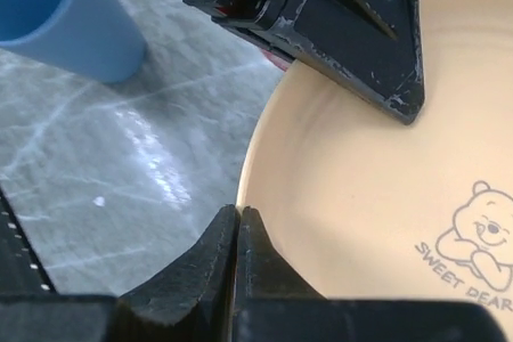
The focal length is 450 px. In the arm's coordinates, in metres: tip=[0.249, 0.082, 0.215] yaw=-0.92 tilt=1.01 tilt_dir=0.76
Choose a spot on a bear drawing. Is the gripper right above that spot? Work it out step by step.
Bear drawing: pixel (486, 241)
Going straight down, the gripper lands at: (294, 220)
Error right in the picture ≈ 0.093 m
Error up in the picture ≈ -0.009 m
Picture right, in the arm's axes = (cos(yaw), sin(yaw)) = (cos(-0.92), sin(-0.92)) = (0.606, -0.796)
Picture up, in the arm's axes = (-sin(yaw), cos(yaw)) = (0.796, 0.606)
Move = error right × picture right + error up × picture up = 0.093 × (0.606, -0.796) + (-0.009) × (0.796, 0.606) = (0.049, -0.079) m
Goal = tip + move = (0.249, 0.082) + (0.049, -0.079) = (0.298, 0.003) m
Distance to move = √(0.049² + (-0.079)²) = 0.093 m
Lined up (within 0.02 m)? 0.093 ≥ 0.02, so no
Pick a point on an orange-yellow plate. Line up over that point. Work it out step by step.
Orange-yellow plate: pixel (478, 203)
Going straight down, the gripper lands at: (294, 220)
Error right in the picture ≈ 0.090 m
Error up in the picture ≈ 0.007 m
Picture right, in the arm's axes = (cos(yaw), sin(yaw)) = (cos(-0.92), sin(-0.92)) = (0.606, -0.796)
Picture up, in the arm's axes = (-sin(yaw), cos(yaw)) = (0.796, 0.606)
Move = error right × picture right + error up × picture up = 0.090 × (0.606, -0.796) + 0.007 × (0.796, 0.606) = (0.060, -0.067) m
Goal = tip + move = (0.249, 0.082) + (0.060, -0.067) = (0.309, 0.015) m
Distance to move = √(0.060² + (-0.067)²) = 0.090 m
Lined up before moving (within 0.02 m)? 0.090 ≥ 0.02, so no
